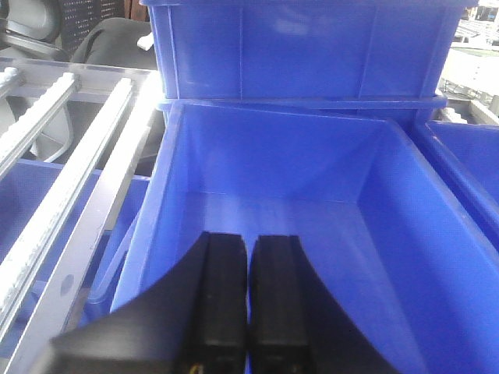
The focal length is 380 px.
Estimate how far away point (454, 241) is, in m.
0.41
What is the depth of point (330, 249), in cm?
58.6
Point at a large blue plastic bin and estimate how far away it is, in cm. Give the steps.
Pixel: (326, 50)
Endpoints: (155, 49), (447, 49)
Span in the image = 447 − 155 = 292 px
Physical span ≈ 42.7 cm
Distance from the camera = focal length × physical span / span in the image = 380 × 42.7 / 292 = 55.6 cm
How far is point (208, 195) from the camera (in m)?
0.67
